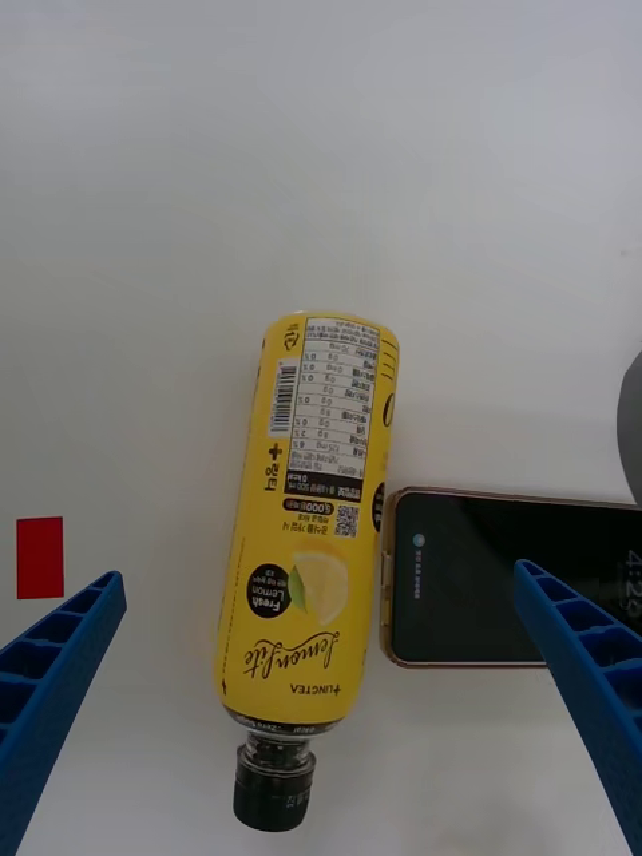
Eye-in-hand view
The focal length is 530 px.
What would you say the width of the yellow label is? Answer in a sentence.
That'd be about 5.8 cm.
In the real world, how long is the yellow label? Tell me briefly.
around 15.9 cm
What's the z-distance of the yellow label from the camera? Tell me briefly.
Estimated at 20.1 cm.
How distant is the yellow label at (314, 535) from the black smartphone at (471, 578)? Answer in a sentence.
The distance is about 8.8 cm.
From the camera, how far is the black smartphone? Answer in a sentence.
It's about 24.2 cm away.
